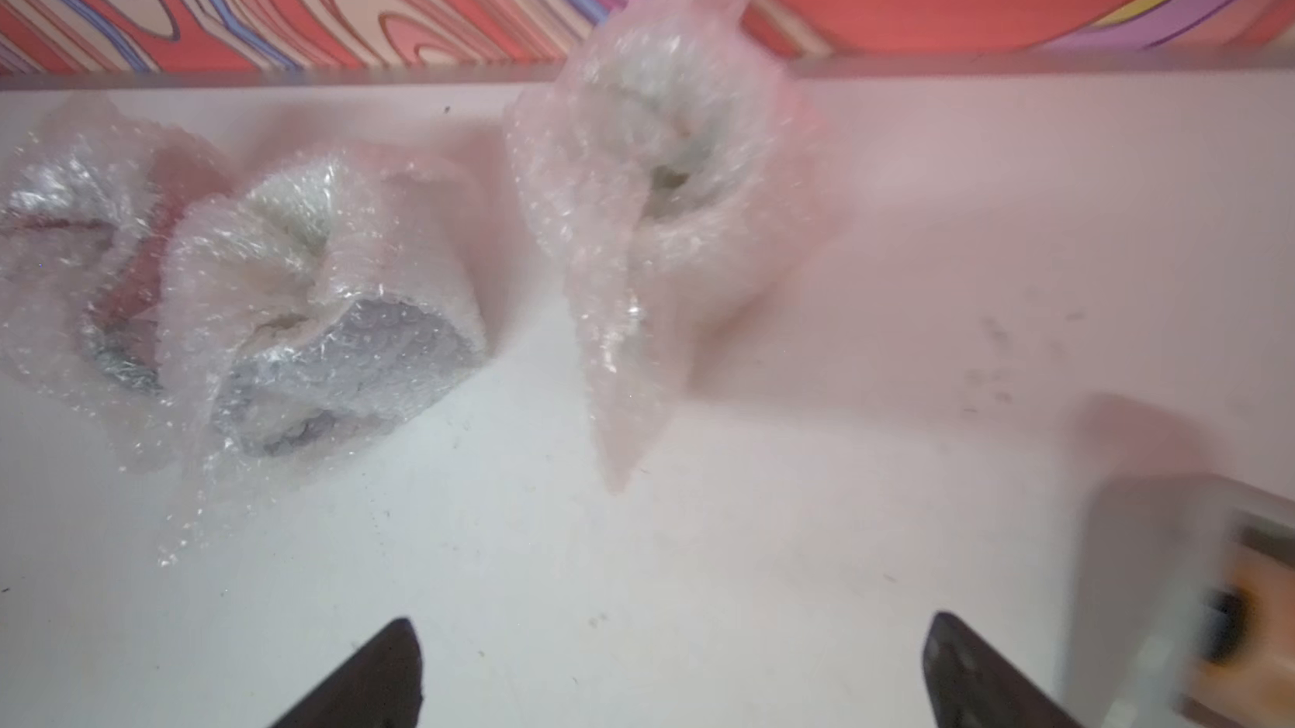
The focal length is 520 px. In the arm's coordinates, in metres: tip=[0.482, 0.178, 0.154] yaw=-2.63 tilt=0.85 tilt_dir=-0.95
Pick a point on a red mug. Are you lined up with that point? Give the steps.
Red mug: pixel (124, 299)
Going straight down, the gripper lands at: (723, 603)
Gap right in the image ≈ -0.234 m
Gap up in the image ≈ 0.105 m
Image right, in the arm's axes = (cos(yaw), sin(yaw)) = (cos(-2.63), sin(-2.63)) = (-0.872, -0.490)
Image up, in the arm's axes = (-sin(yaw), cos(yaw)) = (0.490, -0.872)
Move = gap right × image right + gap up × image up = -0.234 × (-0.872, -0.490) + 0.105 × (0.490, -0.872) = (0.255, 0.023) m
Target = tip + move = (0.482, 0.178) + (0.255, 0.023) = (0.737, 0.201) m
Distance to move = √(0.255² + 0.023²) = 0.256 m
Lined up (within 0.02 m)? 0.256 ≥ 0.02, so no
